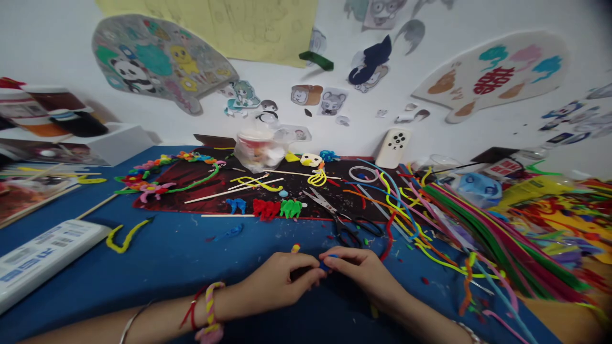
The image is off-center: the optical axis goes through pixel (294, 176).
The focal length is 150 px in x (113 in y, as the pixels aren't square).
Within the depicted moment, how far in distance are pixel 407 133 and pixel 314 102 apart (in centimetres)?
33.0

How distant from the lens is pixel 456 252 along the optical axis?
0.32 meters

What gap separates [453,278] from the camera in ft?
0.89

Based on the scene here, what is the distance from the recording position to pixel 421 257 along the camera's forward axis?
0.960 ft

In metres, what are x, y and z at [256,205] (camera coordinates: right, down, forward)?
(-0.083, 0.085, 0.329)

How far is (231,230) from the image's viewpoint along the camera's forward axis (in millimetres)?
288

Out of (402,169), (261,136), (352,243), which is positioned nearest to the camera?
(352,243)

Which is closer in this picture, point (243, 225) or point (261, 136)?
point (243, 225)

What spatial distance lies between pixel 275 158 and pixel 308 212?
20.3cm

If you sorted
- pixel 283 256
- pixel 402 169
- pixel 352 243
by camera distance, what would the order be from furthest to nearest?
pixel 402 169 → pixel 352 243 → pixel 283 256

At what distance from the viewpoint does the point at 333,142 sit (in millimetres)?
531

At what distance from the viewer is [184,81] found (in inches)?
14.83

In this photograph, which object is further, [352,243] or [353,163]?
[353,163]

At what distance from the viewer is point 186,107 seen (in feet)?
1.42

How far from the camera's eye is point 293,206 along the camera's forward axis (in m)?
0.33

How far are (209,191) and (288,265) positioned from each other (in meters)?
0.27

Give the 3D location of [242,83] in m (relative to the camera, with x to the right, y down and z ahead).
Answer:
(-0.133, -0.311, 0.386)

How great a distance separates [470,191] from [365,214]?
380mm

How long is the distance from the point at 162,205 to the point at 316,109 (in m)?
0.49

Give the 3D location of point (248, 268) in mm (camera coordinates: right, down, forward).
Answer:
(-76, 202, 247)

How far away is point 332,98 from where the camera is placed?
0.41m

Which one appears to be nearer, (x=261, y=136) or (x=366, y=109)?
(x=261, y=136)

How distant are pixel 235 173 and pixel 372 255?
0.38m
